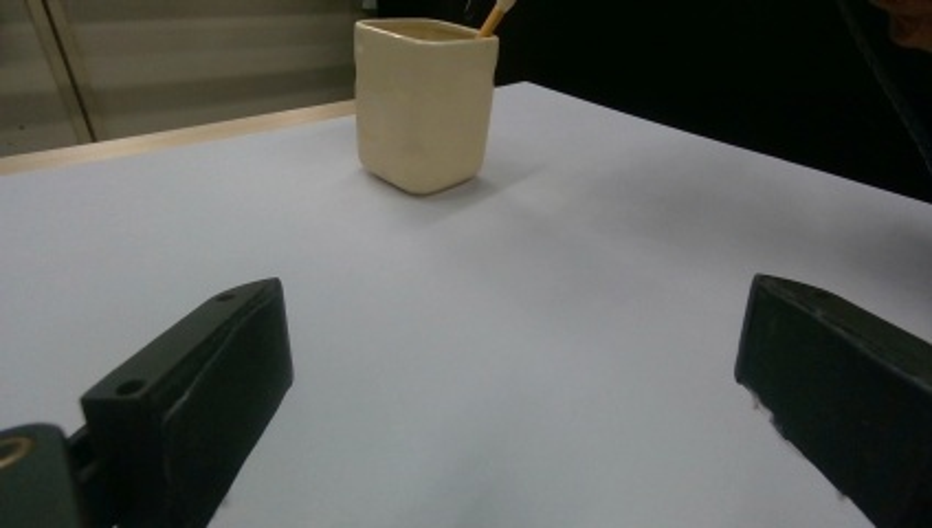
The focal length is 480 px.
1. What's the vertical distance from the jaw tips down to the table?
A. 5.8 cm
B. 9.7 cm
B. 9.7 cm
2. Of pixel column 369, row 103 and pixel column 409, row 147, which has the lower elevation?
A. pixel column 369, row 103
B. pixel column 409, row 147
B. pixel column 409, row 147
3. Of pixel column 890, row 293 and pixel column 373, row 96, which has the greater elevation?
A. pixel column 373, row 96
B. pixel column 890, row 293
A. pixel column 373, row 96
